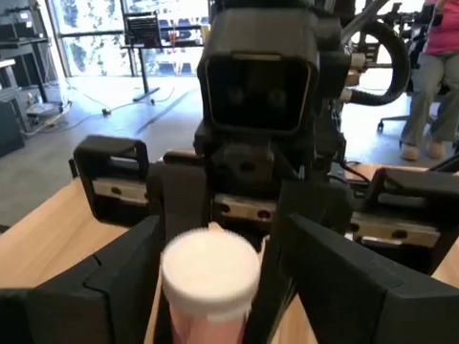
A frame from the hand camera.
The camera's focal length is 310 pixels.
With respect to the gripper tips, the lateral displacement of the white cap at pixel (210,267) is 0.5 cm left.
